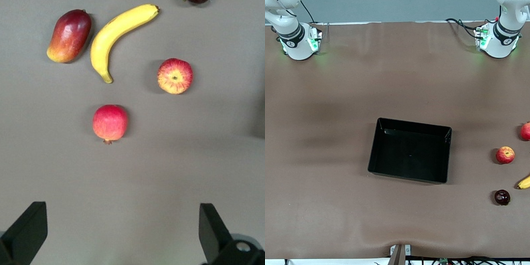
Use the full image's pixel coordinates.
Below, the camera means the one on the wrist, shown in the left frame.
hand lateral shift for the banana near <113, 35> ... left: 4.4 centimetres
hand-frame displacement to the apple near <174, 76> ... right: 8.0 centimetres, then up: 11.5 centimetres, then forward: 36.9 centimetres
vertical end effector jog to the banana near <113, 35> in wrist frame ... up: 20.0 centimetres
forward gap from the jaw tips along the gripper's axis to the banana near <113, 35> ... 39.1 centimetres
